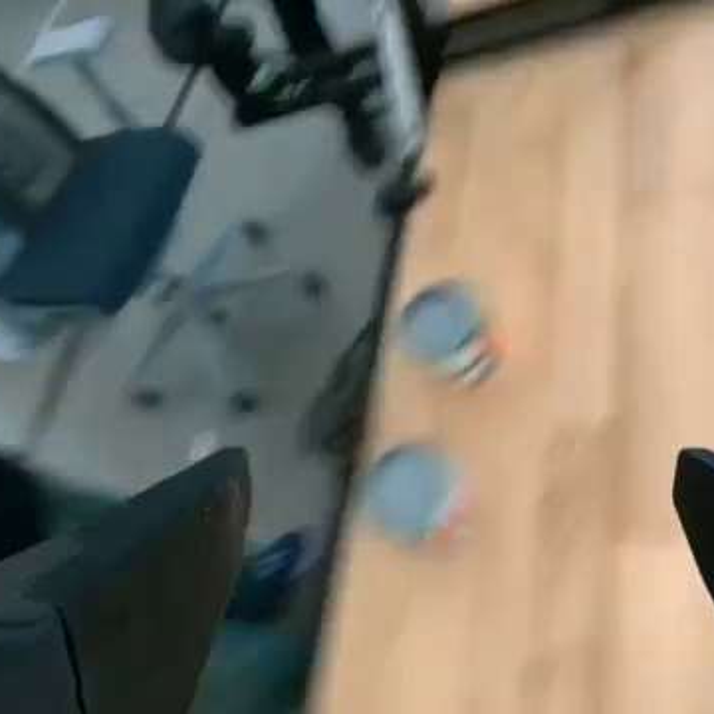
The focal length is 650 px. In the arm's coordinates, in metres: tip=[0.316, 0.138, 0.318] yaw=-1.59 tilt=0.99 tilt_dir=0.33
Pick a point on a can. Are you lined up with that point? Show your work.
Can: pixel (449, 340)
Where the gripper would land if lowered straight down: (692, 662)
Offset right in the image ≈ -0.116 m
Offset up in the image ≈ 0.214 m
Image right, in the arm's axes = (cos(yaw), sin(yaw)) = (cos(-1.59), sin(-1.59)) = (-0.019, -1.000)
Image up, in the arm's axes = (-sin(yaw), cos(yaw)) = (1.000, -0.019)
Move = offset right · image right + offset up · image up = -0.116 · (-0.019, -1.000) + 0.214 · (1.000, -0.019) = (0.216, 0.112) m
Goal = tip + move = (0.316, 0.138) + (0.216, 0.112) = (0.532, 0.250) m
Length of the move = √(0.216² + 0.112²) = 0.243 m
Lined up (within 0.02 m)? 0.243 ≥ 0.02, so no
